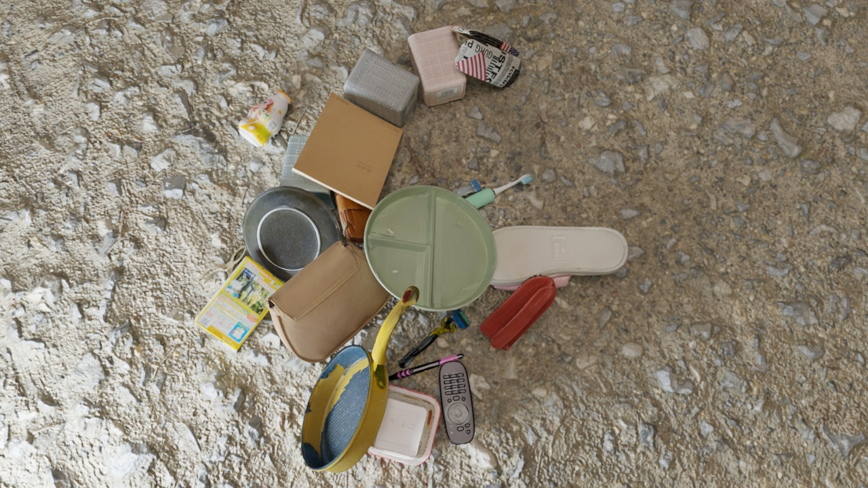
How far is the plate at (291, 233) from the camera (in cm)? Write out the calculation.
Opposite edges: (249, 255), (321, 199)
Actual span across the view ≈ 15.7 cm
Span in pixels = √((321 - 249)² + (255 - 199)²) = 91 px
Focal length ≈ 620 px
Distance from the camera = focal length · actual span / span in pixels = 620 · 15.7 / 91 = 107.0 cm
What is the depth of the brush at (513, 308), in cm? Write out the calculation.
Opposite edges: (490, 342), (553, 279)
Actual span across the view ≈ 14.6 cm
Span in pixels = √((553 - 490)² + (342 - 279)²) = 89 px
Distance from the camera = focal length · actual span / span in pixels = 620 · 14.6 / 89 = 101.7 cm
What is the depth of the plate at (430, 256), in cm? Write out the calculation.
Opposite edges: (363, 248), (496, 248)
Actual span across the view ≈ 22.2 cm
Span in pixels = 496 - 363 = 133 px
Distance from the camera = focal length · actual span / span in pixels = 620 · 22.2 / 133 = 103.5 cm
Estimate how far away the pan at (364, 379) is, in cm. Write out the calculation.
Opposite edges: (407, 288), (346, 470)
Actual span across the view ≈ 28.6 cm
Span in pixels = √((407 - 346)² + (470 - 288)²) = 192 px
Distance from the camera = focal length · actual span / span in pixels = 620 · 28.6 / 192 = 92.4 cm
